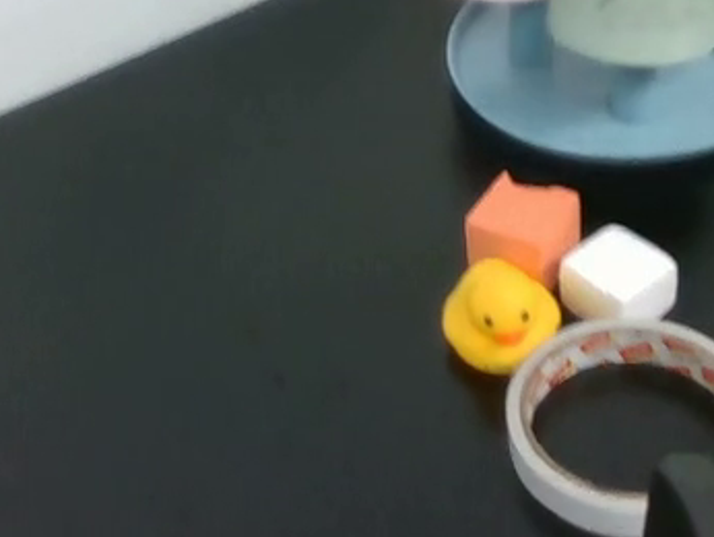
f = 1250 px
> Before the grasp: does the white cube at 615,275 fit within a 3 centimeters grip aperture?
Nope.
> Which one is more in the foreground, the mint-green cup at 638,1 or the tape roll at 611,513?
tape roll
